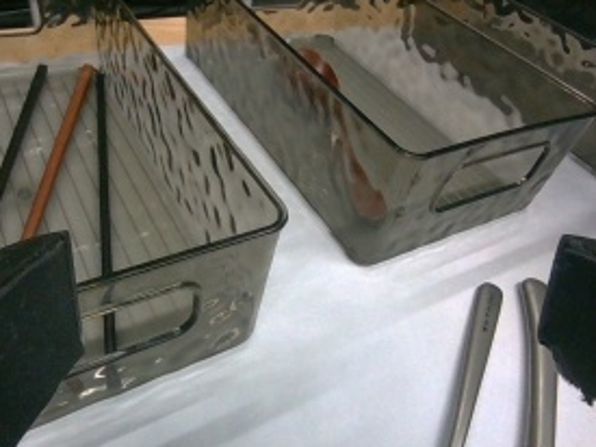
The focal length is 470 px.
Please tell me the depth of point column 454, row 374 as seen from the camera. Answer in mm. 224 millimeters
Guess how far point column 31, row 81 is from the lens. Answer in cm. 31.8 centimeters
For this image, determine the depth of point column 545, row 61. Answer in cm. 38.6 centimeters
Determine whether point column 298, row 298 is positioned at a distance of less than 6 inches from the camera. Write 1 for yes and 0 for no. 0
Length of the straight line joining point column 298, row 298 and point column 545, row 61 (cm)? 29.5 centimeters
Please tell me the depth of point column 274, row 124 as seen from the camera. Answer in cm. 29.8 centimeters
